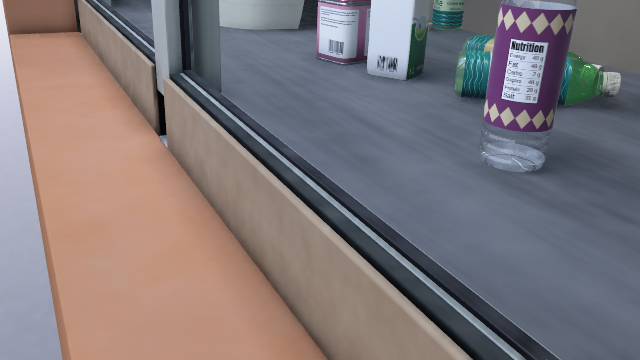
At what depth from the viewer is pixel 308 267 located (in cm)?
39.2

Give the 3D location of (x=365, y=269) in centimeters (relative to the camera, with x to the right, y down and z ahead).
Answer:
(2.5, 4.9, 32.4)

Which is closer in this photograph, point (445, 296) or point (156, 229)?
point (445, 296)

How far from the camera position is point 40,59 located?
3.681 feet

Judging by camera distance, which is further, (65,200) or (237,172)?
(65,200)

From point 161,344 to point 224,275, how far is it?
0.089 m

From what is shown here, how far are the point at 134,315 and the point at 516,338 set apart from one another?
0.268 m

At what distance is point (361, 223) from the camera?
1.198ft

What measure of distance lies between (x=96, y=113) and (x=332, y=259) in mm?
591

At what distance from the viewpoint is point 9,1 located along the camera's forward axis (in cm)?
131.1

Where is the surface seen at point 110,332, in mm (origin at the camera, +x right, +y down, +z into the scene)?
(-141, 102, 398)

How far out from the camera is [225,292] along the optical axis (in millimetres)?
446

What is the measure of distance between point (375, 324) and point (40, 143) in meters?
0.554

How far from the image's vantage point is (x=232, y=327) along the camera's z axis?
408 millimetres

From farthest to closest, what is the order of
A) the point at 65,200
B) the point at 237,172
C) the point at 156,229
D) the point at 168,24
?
the point at 168,24 → the point at 65,200 → the point at 156,229 → the point at 237,172

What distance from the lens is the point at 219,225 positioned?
1.782 feet

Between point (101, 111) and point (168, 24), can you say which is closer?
point (168, 24)

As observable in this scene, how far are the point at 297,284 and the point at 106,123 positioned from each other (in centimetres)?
49.0

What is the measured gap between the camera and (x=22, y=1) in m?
1.323

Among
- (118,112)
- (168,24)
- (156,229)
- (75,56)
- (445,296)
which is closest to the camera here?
(445,296)

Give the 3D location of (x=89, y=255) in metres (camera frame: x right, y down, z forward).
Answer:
(-0.189, 0.062, 0.487)

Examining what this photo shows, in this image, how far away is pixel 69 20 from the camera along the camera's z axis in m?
1.380
